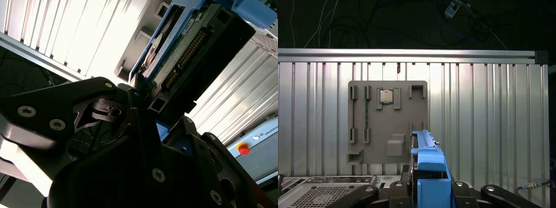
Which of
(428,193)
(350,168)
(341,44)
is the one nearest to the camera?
(428,193)

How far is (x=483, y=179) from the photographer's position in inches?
18.36

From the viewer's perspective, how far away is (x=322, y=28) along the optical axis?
4.270 ft

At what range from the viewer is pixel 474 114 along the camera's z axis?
1.545 ft

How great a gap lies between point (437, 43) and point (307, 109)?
109.8 cm

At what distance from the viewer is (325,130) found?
1.486 ft

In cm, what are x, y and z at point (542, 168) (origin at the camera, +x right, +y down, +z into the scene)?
(34.8, 17.2, 47.3)

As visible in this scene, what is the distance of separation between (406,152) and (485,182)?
23.1 cm

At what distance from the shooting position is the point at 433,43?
1323mm

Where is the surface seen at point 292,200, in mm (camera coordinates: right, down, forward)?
(-236, 179, 322)

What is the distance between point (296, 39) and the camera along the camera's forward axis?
51.04 inches

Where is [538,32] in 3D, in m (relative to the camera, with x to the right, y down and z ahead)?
(0.962, -0.587, 1.349)

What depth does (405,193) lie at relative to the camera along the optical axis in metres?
0.095

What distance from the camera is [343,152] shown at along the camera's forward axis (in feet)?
1.488

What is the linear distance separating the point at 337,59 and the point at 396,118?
22.5cm

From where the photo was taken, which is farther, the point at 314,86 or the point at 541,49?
the point at 541,49

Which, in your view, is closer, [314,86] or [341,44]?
[314,86]

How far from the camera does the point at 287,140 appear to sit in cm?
44.8

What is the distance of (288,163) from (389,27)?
115.4cm

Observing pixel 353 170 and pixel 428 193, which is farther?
pixel 353 170

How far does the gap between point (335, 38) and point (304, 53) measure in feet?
3.213

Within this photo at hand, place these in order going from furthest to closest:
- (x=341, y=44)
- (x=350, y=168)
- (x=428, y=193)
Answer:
(x=341, y=44)
(x=350, y=168)
(x=428, y=193)

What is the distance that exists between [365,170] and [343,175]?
5.8cm
